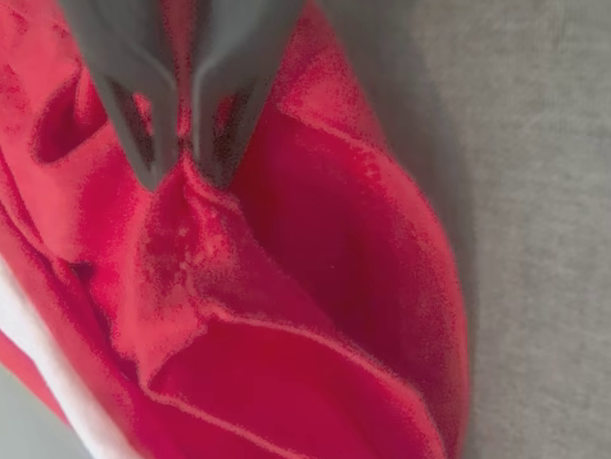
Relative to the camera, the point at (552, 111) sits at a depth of 9.0 centimeters.
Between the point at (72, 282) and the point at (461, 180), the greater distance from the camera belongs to the point at (72, 282).
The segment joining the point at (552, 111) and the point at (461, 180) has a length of 1.7 centimeters.
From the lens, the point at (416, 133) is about 10.4 centimeters away.
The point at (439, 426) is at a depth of 12.3 centimeters.
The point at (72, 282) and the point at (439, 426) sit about 9.6 centimeters from each other.
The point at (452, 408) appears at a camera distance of 12.1 centimeters.
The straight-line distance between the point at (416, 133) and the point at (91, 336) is 9.6 centimeters.
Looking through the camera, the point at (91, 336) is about 15.4 centimeters away.
